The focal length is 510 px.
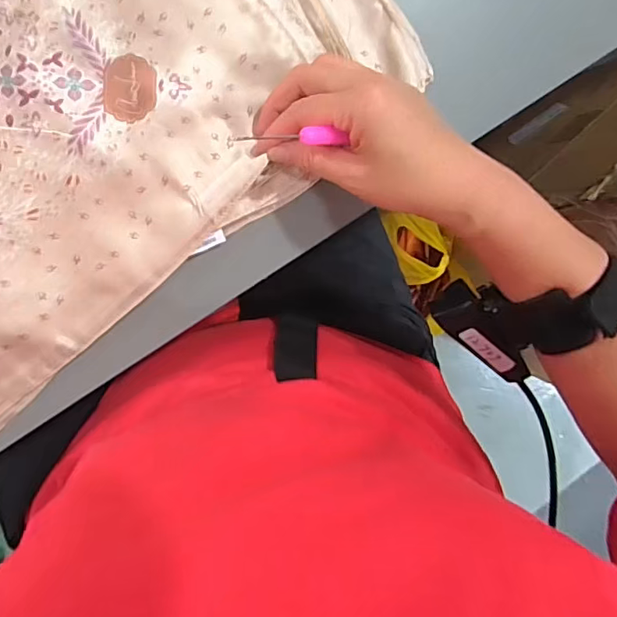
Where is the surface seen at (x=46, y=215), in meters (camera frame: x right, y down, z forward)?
(-0.170, -0.061, 0.309)

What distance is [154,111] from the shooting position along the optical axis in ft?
0.998

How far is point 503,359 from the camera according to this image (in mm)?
363

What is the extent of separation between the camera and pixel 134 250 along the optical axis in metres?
0.331

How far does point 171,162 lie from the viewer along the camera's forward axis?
320mm

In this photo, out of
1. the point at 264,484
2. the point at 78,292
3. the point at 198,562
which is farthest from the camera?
the point at 78,292

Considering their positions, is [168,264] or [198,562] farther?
[168,264]

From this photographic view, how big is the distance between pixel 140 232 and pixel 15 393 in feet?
0.447

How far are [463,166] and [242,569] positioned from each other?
0.224 m

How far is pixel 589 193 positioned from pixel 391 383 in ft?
1.194

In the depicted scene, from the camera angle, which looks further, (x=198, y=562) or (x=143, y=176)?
(x=143, y=176)

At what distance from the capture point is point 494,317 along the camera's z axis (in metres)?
0.344

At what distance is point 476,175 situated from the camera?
294 mm

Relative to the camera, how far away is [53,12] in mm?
271

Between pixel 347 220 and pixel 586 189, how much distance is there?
37.7 cm

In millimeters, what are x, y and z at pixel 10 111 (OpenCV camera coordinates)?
(-184, -122, 281)

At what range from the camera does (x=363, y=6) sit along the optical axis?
342 millimetres

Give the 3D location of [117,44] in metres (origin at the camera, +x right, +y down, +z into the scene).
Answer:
(-0.124, -0.171, 0.294)

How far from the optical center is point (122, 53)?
298 millimetres

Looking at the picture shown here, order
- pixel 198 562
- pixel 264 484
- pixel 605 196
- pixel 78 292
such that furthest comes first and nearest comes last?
1. pixel 605 196
2. pixel 78 292
3. pixel 264 484
4. pixel 198 562

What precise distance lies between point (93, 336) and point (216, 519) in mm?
169

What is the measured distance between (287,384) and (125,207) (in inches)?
6.38
